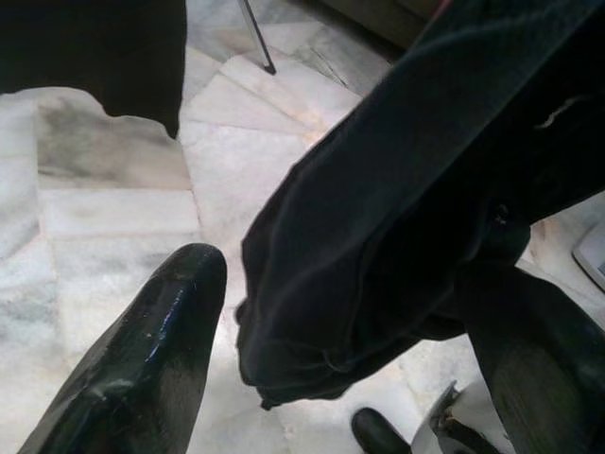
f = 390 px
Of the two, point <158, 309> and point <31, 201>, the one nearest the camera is point <158, 309>.
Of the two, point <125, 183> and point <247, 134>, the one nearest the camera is point <125, 183>.
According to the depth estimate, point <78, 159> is 854 mm from the camera.
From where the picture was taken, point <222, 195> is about 897 mm away.
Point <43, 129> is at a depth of 874 mm.
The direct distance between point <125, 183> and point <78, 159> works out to 120 mm.
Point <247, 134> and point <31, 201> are 510 mm apart.
